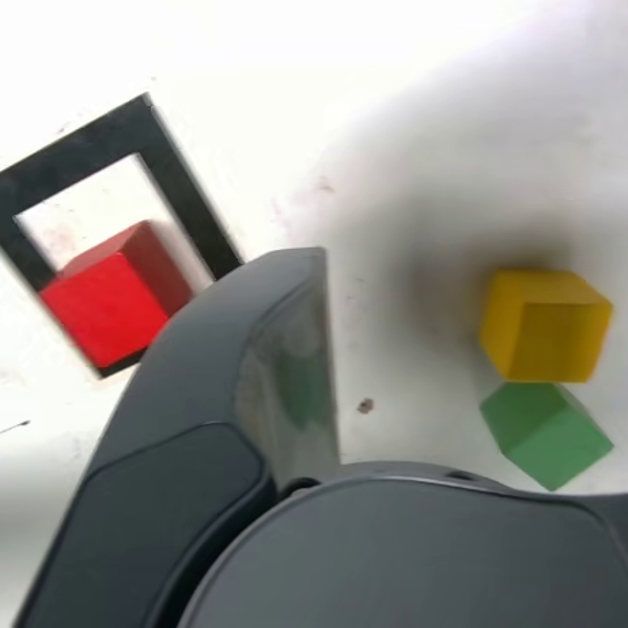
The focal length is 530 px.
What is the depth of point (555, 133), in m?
0.23
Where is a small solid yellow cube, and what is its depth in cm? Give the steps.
Pixel: (547, 318)
Edges: (483, 323), (607, 328)
Apparent size = sqrt((607 - 483)^2 + (328 - 323)^2) = 124 px
Actual size ≈ 5.4 cm
Depth = focal length * actual size / apparent size = 530 * 5.4 / 124 = 23.1 cm
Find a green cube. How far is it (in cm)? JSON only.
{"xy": [544, 430], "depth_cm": 24.9}
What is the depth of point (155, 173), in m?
0.23
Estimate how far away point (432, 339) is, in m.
0.27
